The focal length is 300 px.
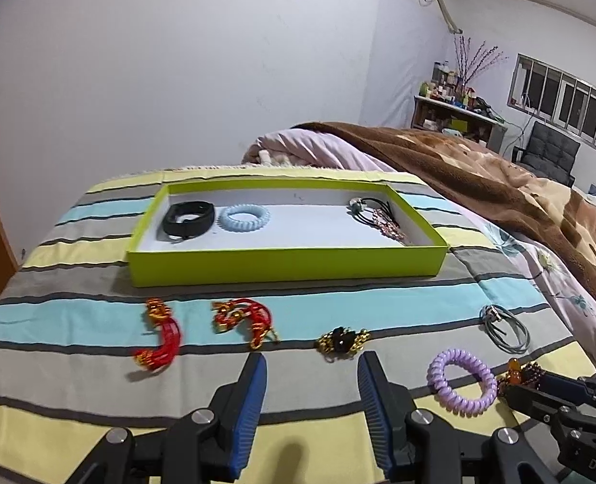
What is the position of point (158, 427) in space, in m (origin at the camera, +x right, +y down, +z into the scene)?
(-0.078, 0.097, 0.124)

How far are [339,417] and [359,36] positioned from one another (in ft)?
6.500

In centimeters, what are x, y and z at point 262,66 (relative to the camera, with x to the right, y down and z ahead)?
(-17.8, -86.9, 126.7)

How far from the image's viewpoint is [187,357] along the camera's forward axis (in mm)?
167

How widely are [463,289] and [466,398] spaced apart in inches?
5.11

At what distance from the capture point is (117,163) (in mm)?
1054

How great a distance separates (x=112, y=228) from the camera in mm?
294

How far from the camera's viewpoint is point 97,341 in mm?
165

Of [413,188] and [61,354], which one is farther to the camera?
[413,188]

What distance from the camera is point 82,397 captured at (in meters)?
0.127

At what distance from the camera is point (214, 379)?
156 millimetres

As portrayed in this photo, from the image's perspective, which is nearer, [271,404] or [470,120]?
[271,404]

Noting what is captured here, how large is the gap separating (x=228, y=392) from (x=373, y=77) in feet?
6.948

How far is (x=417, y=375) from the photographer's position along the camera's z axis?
0.167 meters

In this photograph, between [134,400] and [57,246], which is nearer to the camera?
[134,400]

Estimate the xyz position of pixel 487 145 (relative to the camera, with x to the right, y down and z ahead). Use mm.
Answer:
(1454, -812, 1882)

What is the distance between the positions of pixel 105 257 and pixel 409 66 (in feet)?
7.930

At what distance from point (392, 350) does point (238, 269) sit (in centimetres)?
12.8

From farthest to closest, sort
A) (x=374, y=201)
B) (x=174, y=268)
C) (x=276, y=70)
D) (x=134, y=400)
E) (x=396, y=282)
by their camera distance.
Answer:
(x=276, y=70) → (x=374, y=201) → (x=396, y=282) → (x=174, y=268) → (x=134, y=400)

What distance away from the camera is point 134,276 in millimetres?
210

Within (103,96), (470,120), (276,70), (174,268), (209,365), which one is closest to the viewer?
(209,365)

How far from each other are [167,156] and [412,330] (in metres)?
1.283

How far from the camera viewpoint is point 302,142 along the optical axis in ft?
2.332
